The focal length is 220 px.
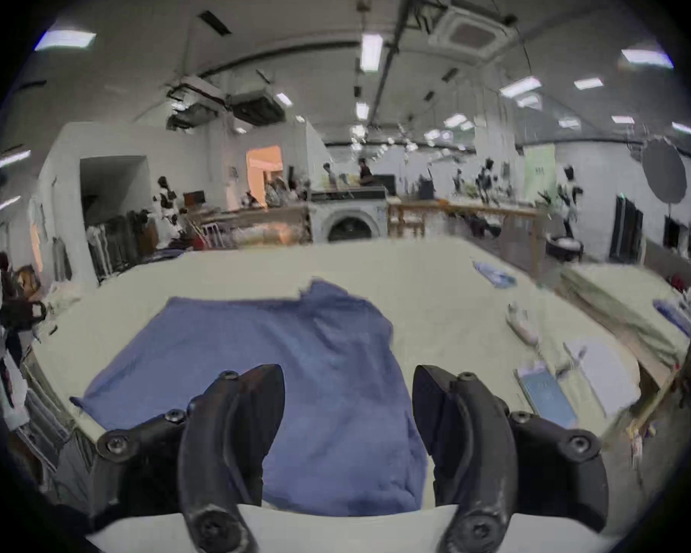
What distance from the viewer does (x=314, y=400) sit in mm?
299

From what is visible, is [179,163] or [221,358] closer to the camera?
[221,358]

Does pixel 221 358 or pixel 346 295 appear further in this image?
pixel 346 295

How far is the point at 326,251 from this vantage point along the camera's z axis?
103.9cm

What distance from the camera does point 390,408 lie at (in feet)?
0.903

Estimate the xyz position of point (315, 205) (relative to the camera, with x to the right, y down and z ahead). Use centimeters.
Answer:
(-22.9, -53.3, 156.5)

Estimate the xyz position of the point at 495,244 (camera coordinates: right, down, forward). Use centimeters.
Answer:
(265.4, -54.7, 320.5)

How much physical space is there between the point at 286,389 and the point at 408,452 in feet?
0.696

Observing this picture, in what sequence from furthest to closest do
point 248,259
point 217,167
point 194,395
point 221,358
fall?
point 217,167, point 248,259, point 221,358, point 194,395

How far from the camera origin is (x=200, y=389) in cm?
29.8

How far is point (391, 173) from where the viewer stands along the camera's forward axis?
750.8 centimetres

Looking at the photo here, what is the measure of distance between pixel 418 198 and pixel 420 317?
6.128 ft

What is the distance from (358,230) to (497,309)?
1.310 meters

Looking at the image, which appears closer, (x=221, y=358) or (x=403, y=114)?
(x=221, y=358)

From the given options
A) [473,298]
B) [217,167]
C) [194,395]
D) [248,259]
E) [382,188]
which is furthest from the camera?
[217,167]

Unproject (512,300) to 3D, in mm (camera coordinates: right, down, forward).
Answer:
(492, 72, 513)

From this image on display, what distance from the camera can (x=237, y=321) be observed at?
0.497 metres

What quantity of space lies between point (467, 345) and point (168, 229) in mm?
4514

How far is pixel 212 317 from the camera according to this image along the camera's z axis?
0.511 meters

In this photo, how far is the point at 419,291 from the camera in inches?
23.80

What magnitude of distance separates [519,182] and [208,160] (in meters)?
9.461

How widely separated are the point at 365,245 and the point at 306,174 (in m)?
5.747

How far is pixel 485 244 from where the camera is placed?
3214 millimetres
